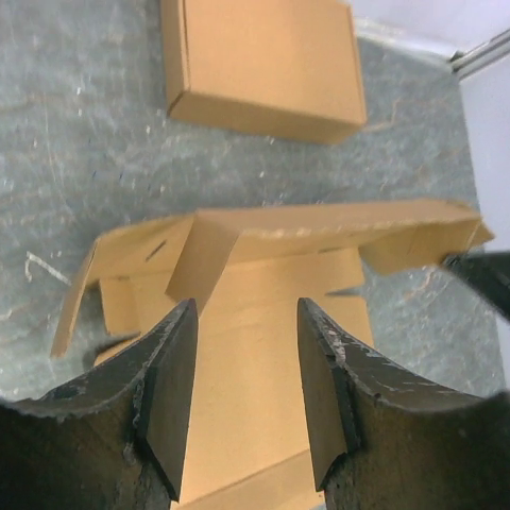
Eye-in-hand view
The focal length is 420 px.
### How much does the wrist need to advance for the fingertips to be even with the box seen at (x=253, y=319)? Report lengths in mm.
176

